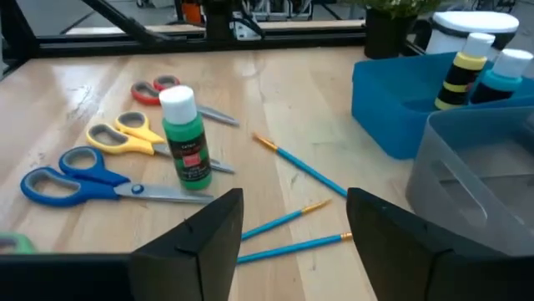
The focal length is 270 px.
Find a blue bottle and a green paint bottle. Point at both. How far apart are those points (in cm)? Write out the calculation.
Blue bottle: pixel (501, 80), depth ≈ 28.6 cm
Green paint bottle: pixel (182, 118), depth ≈ 21.5 cm
Offset across the image ≈ 32.2 cm
Depth offset = 28.6 − 21.5 = 7.1 cm
Distance = √(offset across the image² + depth offset²) = √(32.2² + 7.1²) = 33.0 cm
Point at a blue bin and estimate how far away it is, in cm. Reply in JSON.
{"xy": [397, 83], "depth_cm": 37.5}
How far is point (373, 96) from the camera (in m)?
0.30
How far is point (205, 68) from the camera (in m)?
0.48
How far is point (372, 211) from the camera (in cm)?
8.4
